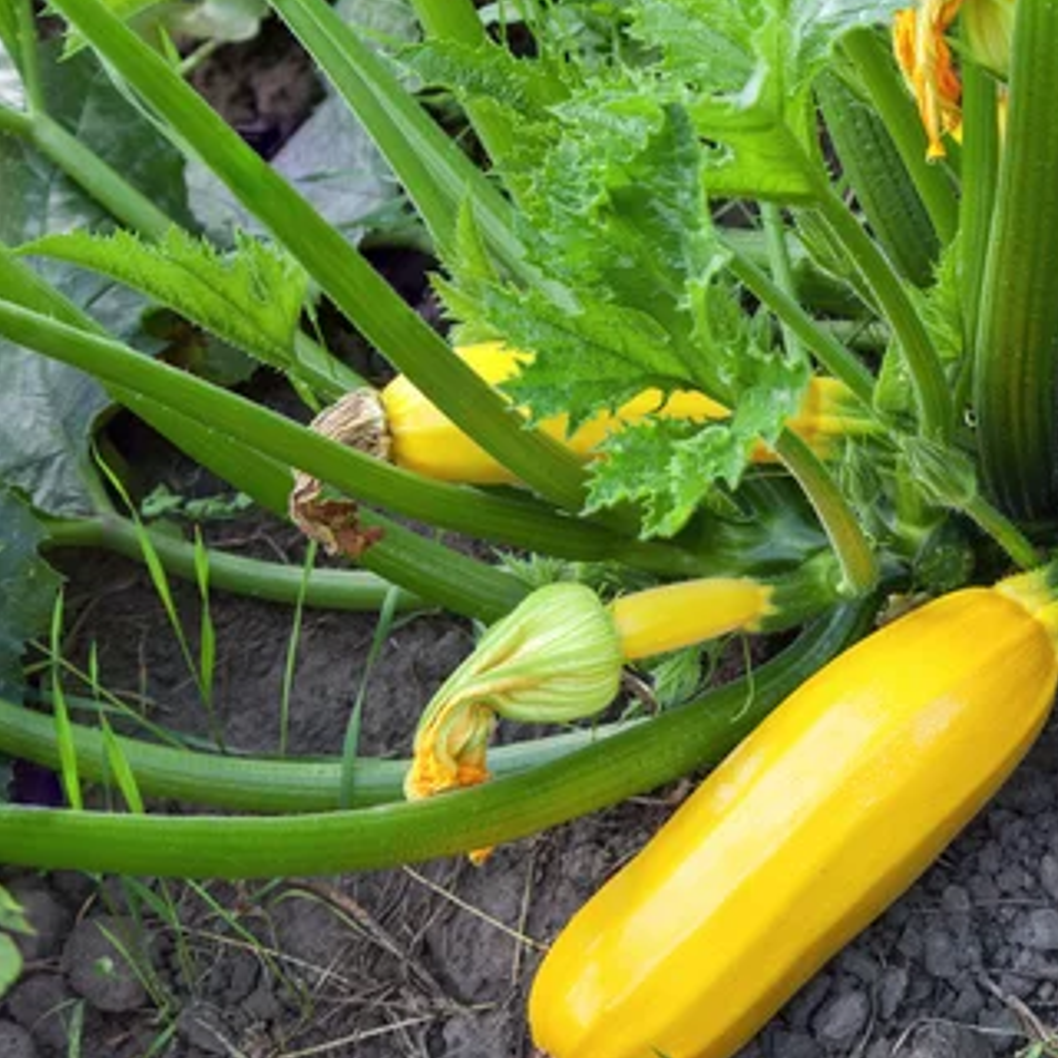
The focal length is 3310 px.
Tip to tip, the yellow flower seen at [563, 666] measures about 12.0 centimetres.
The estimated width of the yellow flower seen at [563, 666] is 4.1 centimetres.
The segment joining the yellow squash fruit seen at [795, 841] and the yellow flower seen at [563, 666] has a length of 9.6 centimetres.
